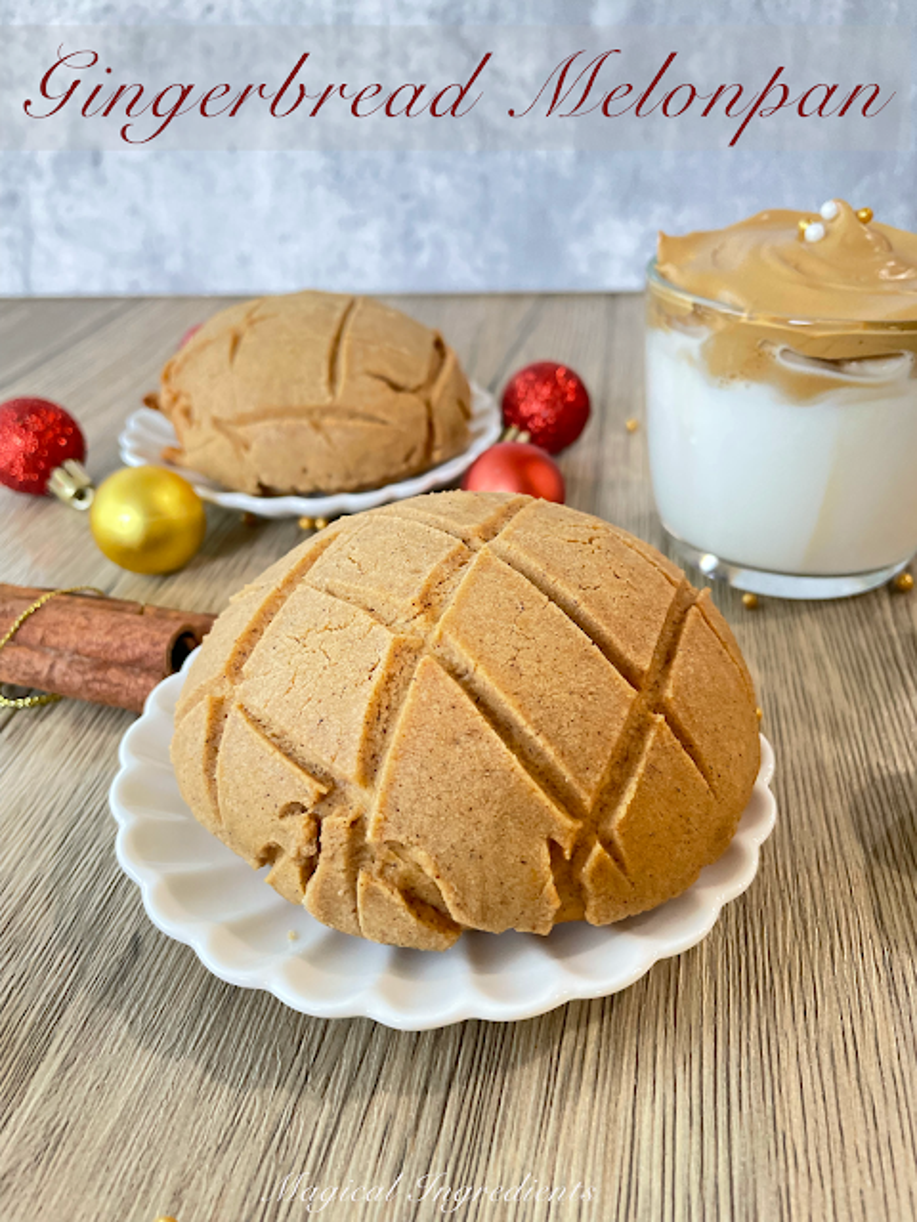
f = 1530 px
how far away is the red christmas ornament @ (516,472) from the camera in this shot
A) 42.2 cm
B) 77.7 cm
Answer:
A
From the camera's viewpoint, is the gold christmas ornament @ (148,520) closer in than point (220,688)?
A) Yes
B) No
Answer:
B
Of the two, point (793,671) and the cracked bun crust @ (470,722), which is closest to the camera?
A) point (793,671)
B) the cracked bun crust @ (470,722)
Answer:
B
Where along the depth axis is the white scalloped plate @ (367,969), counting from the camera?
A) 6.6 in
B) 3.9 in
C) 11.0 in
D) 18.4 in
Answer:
C
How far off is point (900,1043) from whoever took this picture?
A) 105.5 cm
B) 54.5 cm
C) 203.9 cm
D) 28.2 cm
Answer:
D
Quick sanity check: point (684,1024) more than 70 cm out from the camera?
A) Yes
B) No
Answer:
B
